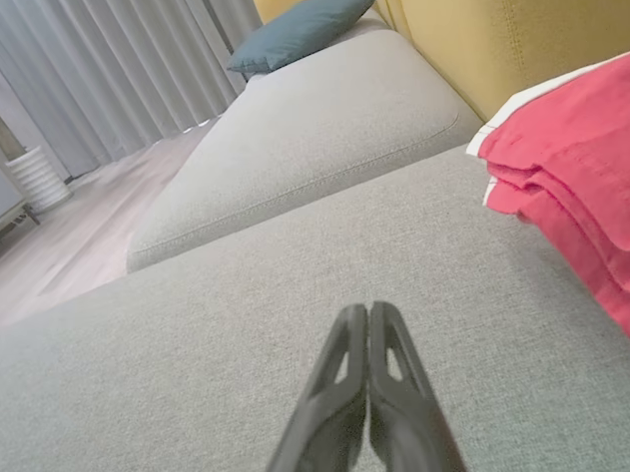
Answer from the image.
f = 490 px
distance from camera to point (74, 333) in cm? Number only. 43
Work out how far point (184, 142) is from the camera's viewpoint. Report lengths in cm. Number only. 356
Need depth of point (361, 195) from the camera. Report lengths in cm. Number only. 43
Along the viewing direction, how far away is point (264, 64) in cm? Number only. 174
As seen in the photo, which lies farther from the camera: point (117, 332) or point (432, 228)? point (117, 332)
Estimate the distance between the camera and point (257, 305). Report lengths in cm. Number only. 32
